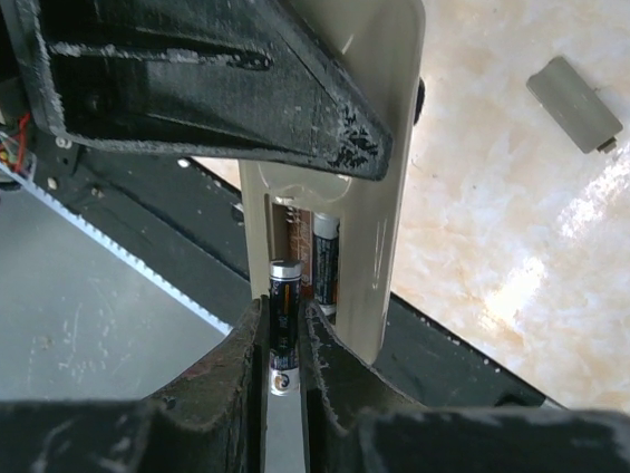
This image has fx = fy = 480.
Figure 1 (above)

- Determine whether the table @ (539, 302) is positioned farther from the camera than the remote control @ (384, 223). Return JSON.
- {"result": true}
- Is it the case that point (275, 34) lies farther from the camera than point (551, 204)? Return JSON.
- {"result": false}
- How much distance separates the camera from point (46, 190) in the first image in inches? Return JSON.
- {"result_in": 18.2}
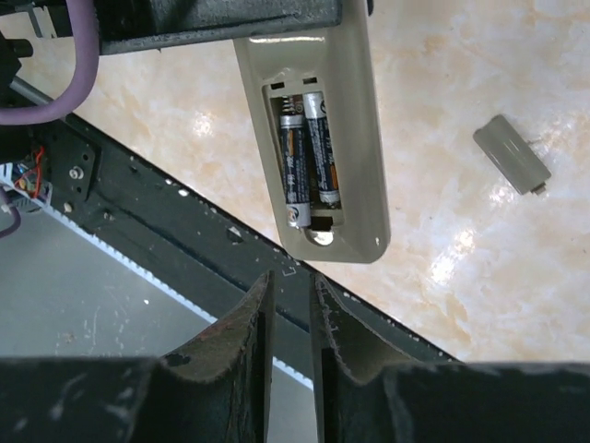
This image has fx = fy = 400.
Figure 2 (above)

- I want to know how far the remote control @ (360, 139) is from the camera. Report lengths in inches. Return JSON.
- {"result_in": 5.6}
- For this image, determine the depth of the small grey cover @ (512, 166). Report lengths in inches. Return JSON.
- {"result_in": 11.0}
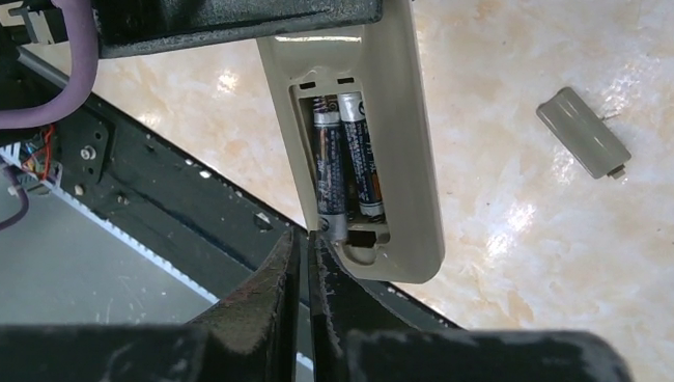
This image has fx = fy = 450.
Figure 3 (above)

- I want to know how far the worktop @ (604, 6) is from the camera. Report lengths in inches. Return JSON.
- {"result_in": 10.0}
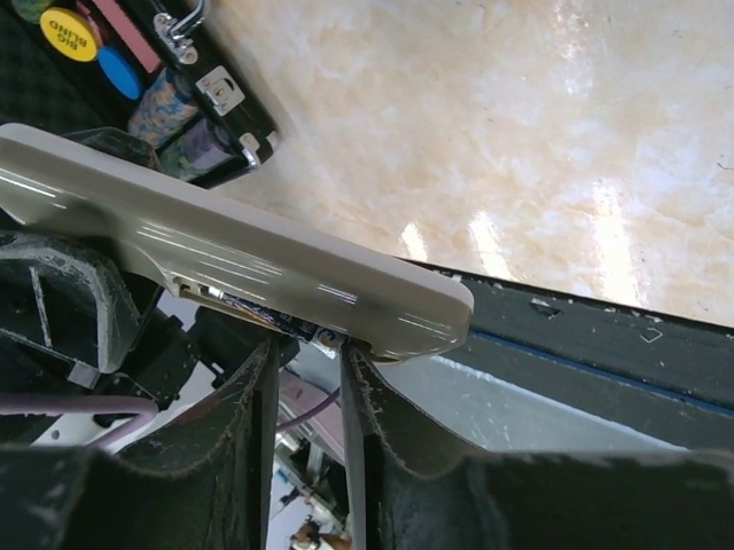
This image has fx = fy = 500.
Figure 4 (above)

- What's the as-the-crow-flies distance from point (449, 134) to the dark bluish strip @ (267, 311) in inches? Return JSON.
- {"result_in": 7.1}
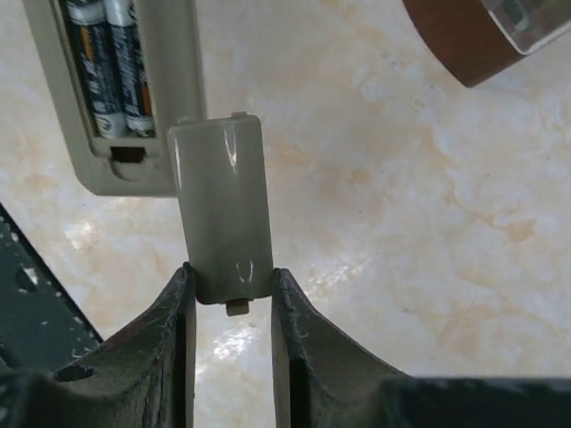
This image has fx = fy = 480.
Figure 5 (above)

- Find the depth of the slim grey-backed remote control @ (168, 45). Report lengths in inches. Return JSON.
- {"result_in": 5.2}
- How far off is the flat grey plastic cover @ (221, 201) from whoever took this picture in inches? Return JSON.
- {"result_in": 5.2}
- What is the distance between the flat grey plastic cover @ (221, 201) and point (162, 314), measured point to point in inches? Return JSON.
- {"result_in": 1.6}
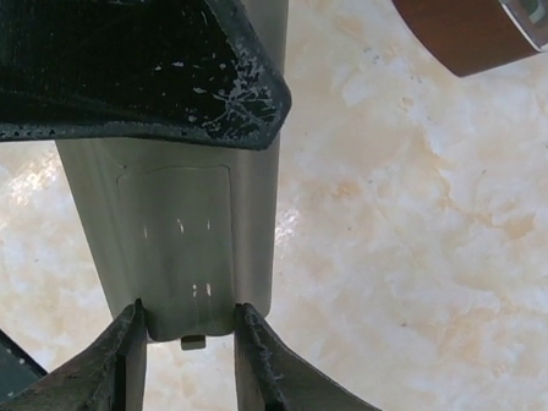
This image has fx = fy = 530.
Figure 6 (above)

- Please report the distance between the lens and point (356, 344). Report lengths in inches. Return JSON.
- {"result_in": 13.4}
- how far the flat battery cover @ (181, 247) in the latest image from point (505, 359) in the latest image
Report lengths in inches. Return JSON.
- {"result_in": 12.2}
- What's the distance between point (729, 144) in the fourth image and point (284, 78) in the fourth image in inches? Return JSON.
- {"result_in": 9.8}
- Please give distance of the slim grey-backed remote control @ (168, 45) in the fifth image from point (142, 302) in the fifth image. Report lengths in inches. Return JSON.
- {"result_in": 9.1}
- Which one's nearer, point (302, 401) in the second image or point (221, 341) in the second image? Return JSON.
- {"result": "point (221, 341) in the second image"}
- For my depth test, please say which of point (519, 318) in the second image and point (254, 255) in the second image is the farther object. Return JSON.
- {"result": "point (254, 255) in the second image"}
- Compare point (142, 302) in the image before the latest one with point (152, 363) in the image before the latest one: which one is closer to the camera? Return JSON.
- {"result": "point (152, 363) in the image before the latest one"}
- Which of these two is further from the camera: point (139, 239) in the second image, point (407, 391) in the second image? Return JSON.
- {"result": "point (139, 239) in the second image"}
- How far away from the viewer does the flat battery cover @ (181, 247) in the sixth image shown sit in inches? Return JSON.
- {"result_in": 4.8}
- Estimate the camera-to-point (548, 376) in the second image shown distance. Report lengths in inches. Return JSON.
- {"result_in": 1.3}
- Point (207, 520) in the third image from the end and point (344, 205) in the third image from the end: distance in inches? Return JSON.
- {"result_in": 13.8}
